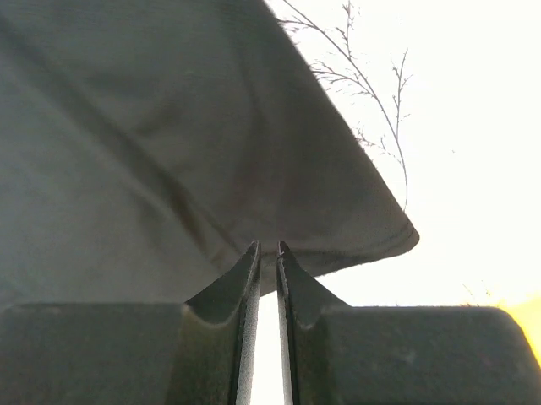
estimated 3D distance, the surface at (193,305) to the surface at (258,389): 244 mm
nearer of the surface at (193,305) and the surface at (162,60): The surface at (193,305)
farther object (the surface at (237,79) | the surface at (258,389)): The surface at (258,389)
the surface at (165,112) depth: 150 mm
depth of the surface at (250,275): 106 mm
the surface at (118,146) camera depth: 162 mm
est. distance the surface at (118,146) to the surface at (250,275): 102 mm
